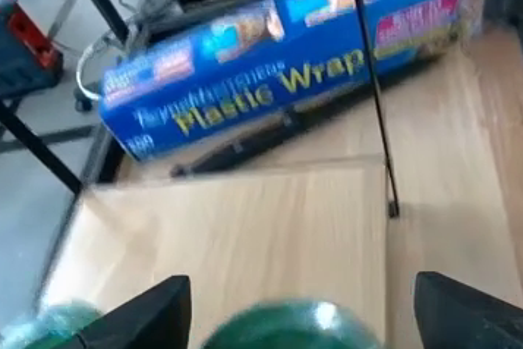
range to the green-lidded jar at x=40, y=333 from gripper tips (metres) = 0.07
